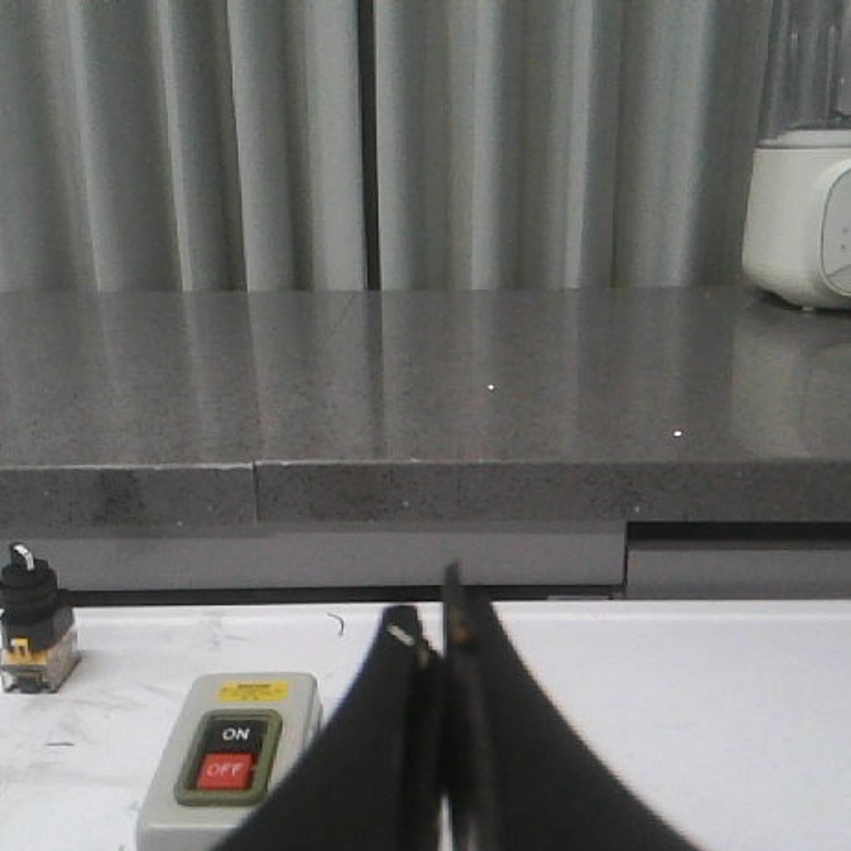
Prompt: Shift needed to aim at the grey switch box at x=229, y=774, excluding any forward motion in inches?
Response: left by 3.0 / down by 6.8

Prompt: Along the gripper's pointing direction, how far is the fingertip plane from the grey switch box at x=229, y=774 in inches? Number only.
Response: 6.9

